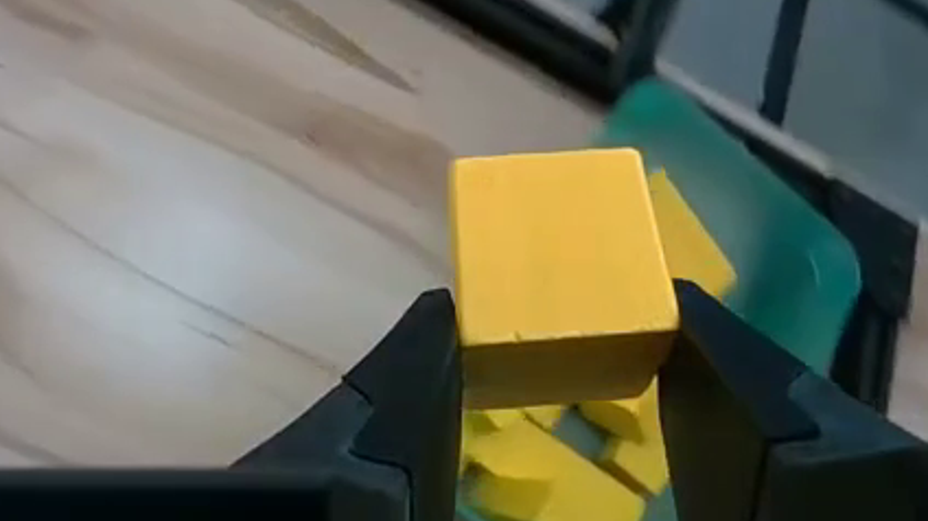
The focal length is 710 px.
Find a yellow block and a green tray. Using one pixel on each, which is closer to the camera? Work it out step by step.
Yellow block: pixel (565, 290), depth ≈ 9.6 cm
Green tray: pixel (793, 296), depth ≈ 31.3 cm
Comparison: 9.6 < 31.3
Closer to the camera: yellow block
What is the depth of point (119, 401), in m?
0.253
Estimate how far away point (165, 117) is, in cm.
29.0
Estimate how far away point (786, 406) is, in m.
0.068
